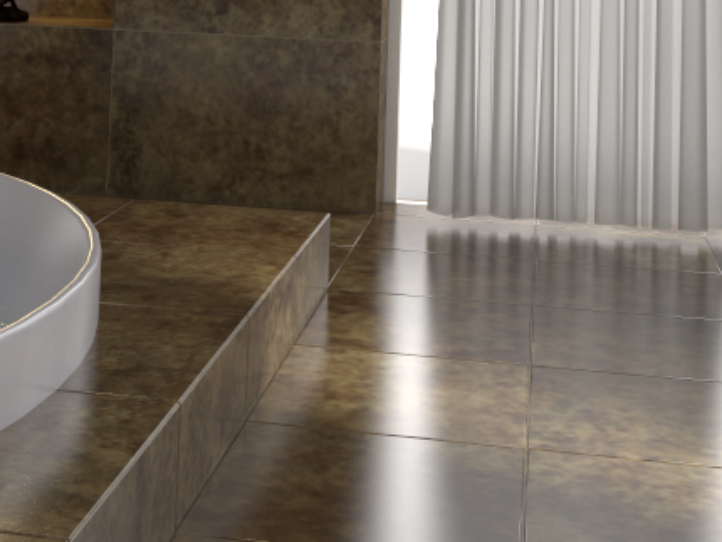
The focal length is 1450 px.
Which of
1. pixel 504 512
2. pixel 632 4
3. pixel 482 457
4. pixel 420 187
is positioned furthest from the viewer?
pixel 420 187

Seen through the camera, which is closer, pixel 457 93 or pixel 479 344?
pixel 479 344

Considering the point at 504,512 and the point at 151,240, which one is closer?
the point at 504,512

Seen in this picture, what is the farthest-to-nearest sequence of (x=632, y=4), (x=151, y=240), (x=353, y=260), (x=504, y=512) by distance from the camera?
(x=632, y=4)
(x=353, y=260)
(x=151, y=240)
(x=504, y=512)

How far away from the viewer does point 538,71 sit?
10.0ft

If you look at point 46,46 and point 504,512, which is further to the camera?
point 46,46

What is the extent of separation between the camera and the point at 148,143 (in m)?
3.21

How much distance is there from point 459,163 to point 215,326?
4.38 ft

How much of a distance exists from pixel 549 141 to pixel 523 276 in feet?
1.45

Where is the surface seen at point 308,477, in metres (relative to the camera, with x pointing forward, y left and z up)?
(1.72, 0.06, -0.21)

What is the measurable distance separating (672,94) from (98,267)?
1.63m

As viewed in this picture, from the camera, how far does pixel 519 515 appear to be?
1.65m

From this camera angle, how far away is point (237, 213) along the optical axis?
246cm

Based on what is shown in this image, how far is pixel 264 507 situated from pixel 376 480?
0.15 m

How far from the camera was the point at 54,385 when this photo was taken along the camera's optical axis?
154 centimetres

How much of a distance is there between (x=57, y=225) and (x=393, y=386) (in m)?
0.49

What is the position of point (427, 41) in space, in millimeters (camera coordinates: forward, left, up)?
(5540, -257, 836)

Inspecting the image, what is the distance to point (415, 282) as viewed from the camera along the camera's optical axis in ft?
8.54

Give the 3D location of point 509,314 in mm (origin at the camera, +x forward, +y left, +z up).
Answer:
(2429, -232, -61)

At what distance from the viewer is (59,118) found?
323 centimetres

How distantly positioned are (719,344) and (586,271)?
46 centimetres

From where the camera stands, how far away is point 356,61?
3116mm

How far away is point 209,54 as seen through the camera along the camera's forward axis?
315 cm
